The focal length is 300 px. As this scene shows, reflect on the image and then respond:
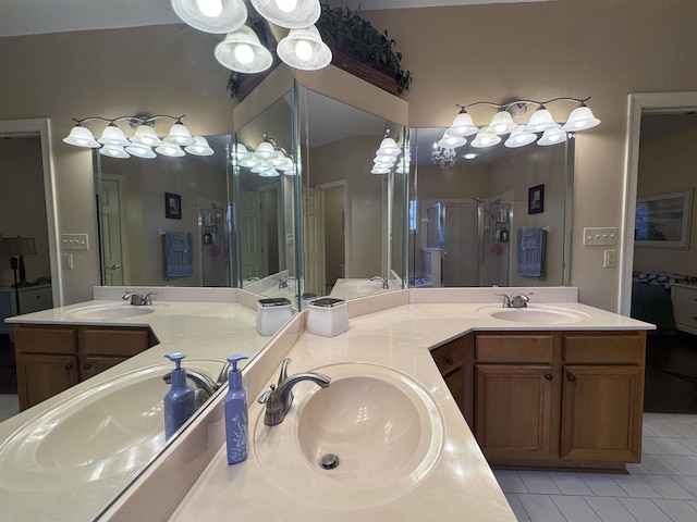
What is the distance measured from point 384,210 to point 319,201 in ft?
1.75

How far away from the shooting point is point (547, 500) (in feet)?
4.53

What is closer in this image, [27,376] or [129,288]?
[27,376]

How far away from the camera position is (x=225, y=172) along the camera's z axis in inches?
40.5

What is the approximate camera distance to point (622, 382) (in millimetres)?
1471

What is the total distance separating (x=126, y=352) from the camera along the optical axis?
23.0 inches

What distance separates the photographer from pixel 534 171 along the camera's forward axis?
199 centimetres

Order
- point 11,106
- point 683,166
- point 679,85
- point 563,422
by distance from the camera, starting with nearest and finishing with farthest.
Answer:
point 11,106 < point 563,422 < point 679,85 < point 683,166

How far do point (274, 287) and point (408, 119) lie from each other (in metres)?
1.45

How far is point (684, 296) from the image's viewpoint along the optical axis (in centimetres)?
341

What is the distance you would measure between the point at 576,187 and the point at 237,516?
241 centimetres

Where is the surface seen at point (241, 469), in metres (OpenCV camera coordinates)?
(-0.20, 0.40, 0.56)

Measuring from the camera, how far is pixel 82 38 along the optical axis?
496mm

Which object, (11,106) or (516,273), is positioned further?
(516,273)

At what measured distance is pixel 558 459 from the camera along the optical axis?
1513mm

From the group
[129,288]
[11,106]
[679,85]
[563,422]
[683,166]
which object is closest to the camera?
[11,106]

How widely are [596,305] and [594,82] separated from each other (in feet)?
4.78

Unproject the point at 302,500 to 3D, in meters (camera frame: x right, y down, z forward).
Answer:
(-0.08, 0.40, 0.50)

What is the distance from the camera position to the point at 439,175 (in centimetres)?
201

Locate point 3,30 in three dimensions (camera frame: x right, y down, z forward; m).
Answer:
(-0.45, -0.30, 0.39)

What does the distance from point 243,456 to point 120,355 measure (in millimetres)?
311

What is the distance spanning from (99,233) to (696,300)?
5166 millimetres

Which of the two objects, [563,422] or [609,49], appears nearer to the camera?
[563,422]
